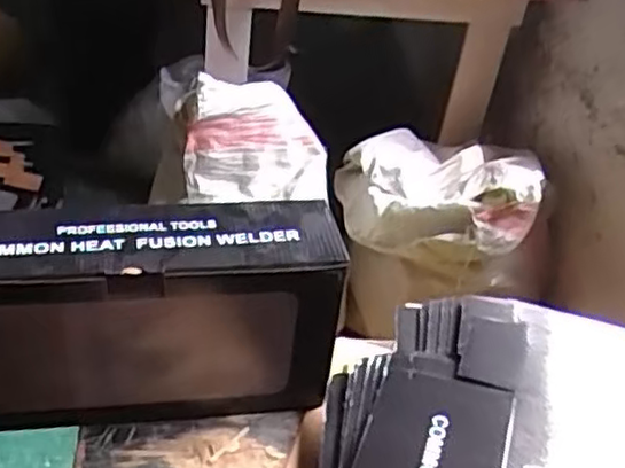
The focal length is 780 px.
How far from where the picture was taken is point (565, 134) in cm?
168.1

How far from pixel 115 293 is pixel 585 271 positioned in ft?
3.841

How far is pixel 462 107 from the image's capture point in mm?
1897

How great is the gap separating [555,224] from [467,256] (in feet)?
1.220

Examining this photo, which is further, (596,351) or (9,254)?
(596,351)

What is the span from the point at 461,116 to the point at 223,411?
1.339 meters

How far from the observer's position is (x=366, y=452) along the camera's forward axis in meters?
0.635

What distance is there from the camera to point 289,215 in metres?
0.664

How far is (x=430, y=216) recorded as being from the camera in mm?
1455

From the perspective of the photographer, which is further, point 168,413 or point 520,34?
point 520,34

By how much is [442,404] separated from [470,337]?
0.268 feet

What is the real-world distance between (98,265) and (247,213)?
136mm

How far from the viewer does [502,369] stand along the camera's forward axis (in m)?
0.692

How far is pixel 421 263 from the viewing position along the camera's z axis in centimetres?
151.1

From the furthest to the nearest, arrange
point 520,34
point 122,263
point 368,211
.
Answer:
point 520,34 → point 368,211 → point 122,263

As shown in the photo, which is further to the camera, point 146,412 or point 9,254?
point 146,412

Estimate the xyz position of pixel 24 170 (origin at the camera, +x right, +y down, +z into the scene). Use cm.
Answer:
(-75.9, -16.7, 202.0)

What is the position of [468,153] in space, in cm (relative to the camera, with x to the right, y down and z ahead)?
(34.3, -17.8, 173.5)

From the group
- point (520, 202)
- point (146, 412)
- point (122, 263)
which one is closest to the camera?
point (122, 263)

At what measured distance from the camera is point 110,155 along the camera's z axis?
186.9 cm

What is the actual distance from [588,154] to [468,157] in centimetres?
24.2

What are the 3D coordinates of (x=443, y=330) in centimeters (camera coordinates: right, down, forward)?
(12.1, 9.0, 73.4)

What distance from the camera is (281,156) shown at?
159.6 centimetres
